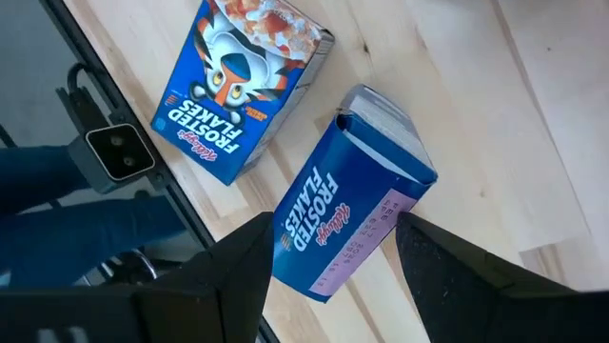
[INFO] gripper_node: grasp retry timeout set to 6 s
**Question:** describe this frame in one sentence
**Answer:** Two small blue Frosted Flakes boxes lie on a light wooden surface, with dark gripper fingers reaching in on either side of one of them.

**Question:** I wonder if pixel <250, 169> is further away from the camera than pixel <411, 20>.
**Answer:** yes

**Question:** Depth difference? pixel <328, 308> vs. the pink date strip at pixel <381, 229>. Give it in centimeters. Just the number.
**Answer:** 17.3

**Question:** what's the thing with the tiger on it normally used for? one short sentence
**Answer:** It's a small cereal box, used to hold a serving of breakfast cereal.

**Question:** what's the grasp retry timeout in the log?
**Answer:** 6 s

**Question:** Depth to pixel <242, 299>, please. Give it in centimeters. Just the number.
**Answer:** 7.0

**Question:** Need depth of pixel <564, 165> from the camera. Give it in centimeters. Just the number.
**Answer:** 19.0

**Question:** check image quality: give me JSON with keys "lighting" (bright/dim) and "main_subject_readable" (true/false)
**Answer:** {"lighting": "bright", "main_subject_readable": true}

